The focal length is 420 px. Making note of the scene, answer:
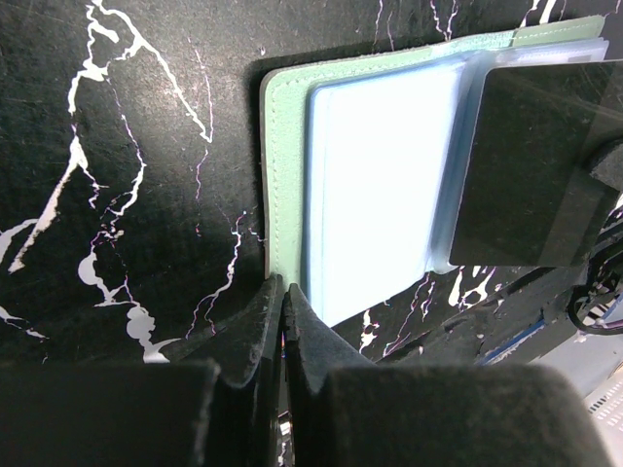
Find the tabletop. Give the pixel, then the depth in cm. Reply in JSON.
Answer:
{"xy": [78, 146], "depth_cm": 9.3}

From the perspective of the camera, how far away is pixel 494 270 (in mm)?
254

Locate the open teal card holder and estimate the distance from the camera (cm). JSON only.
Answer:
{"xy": [286, 175], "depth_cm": 12.6}

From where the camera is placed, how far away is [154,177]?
0.107 meters

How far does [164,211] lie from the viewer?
11.3cm

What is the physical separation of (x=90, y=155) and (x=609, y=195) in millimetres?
168

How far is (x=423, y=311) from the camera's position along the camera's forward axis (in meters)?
0.230

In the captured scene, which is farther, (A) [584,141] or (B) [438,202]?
(B) [438,202]

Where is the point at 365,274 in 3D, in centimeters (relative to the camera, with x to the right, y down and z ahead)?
(2.1, 1.6, 16.8)

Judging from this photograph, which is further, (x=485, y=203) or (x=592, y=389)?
(x=592, y=389)

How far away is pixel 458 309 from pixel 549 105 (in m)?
0.143

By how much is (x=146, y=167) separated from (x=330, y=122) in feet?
0.173

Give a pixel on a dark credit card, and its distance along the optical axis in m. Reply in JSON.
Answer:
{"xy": [531, 165], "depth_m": 0.153}

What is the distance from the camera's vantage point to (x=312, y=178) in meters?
0.129

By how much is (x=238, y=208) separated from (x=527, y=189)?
0.106 m

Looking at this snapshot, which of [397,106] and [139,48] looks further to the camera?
[397,106]

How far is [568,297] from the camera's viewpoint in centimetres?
37.3

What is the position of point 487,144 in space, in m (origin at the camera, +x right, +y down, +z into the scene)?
(0.062, -0.031, 0.152)

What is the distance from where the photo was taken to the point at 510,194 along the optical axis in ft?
0.530

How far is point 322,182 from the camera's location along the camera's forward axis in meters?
0.132
